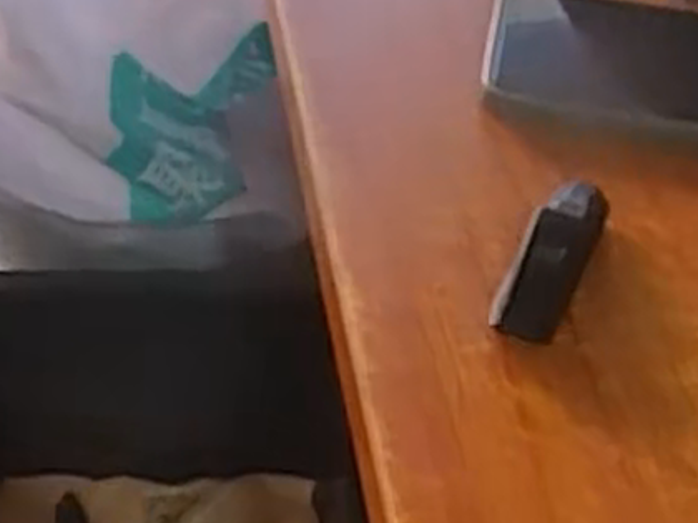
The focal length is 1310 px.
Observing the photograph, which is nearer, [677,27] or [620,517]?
[620,517]

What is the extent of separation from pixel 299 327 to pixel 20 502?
0.891 ft

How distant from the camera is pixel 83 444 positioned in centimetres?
94.2

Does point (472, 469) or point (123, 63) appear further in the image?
point (123, 63)

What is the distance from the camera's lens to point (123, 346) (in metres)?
0.864

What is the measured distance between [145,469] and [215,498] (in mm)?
101

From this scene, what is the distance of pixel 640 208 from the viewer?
0.477 meters

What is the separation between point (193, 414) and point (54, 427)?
102 mm

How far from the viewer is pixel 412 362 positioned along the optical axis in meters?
0.420

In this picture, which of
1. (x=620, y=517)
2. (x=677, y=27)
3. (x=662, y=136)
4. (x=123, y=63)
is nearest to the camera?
(x=620, y=517)

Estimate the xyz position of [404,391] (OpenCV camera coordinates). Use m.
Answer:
(0.017, 0.040, 0.414)

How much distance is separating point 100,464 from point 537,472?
2.017 ft

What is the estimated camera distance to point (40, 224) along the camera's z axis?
95.9cm

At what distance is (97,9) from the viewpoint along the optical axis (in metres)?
0.769

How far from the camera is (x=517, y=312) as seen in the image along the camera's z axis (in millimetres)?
426

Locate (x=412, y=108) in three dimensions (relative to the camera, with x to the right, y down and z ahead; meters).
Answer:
(0.028, -0.067, 0.575)

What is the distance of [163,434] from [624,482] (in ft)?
1.915

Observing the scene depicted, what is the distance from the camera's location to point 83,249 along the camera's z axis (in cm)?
95.5

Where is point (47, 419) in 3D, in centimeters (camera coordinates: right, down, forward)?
(-21.2, 11.1, 92.3)

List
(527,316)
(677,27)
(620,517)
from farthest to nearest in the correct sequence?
(677,27) > (527,316) > (620,517)

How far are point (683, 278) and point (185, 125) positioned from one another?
0.484 metres

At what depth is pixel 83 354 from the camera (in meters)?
0.871
